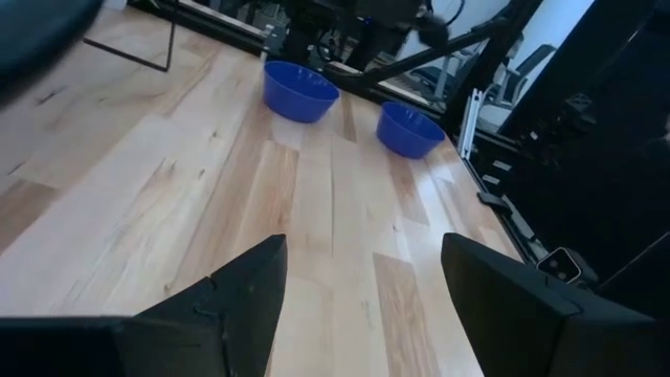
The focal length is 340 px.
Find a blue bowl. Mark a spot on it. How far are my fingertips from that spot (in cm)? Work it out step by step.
Where the fingertips would meet: at (368, 251), depth ≈ 11.0 cm
Blue bowl: at (410, 134), depth ≈ 53.5 cm
Forward = object depth − fingertip depth = 53.5 − 11.0 = 42.5 cm
Right of the fingertips ≈ 10.6 cm
Down from the fingertips ≈ -11.0 cm
Total distance = √(forward² + right² + down²) = √(42.5² + 10.6² + (-11.0)²) = 45.2 cm
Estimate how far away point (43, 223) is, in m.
0.230
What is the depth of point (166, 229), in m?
0.266
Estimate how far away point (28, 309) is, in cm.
18.8
